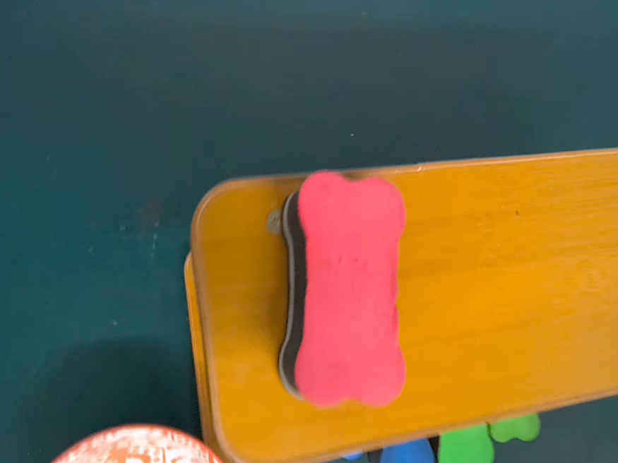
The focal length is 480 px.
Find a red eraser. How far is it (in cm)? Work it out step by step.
Position in the image: (341, 361)
Opposite edges: (342, 176), (342, 401)
Size in pixels = 401 − 176 = 225 px
Real size ≈ 6.9 cm
Depth = focal length × real size ÷ size in pixels = 480 × 6.9 ÷ 225 = 14.7 cm
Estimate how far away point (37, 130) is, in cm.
29.3
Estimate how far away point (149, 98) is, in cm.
30.9
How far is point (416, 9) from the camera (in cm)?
35.4
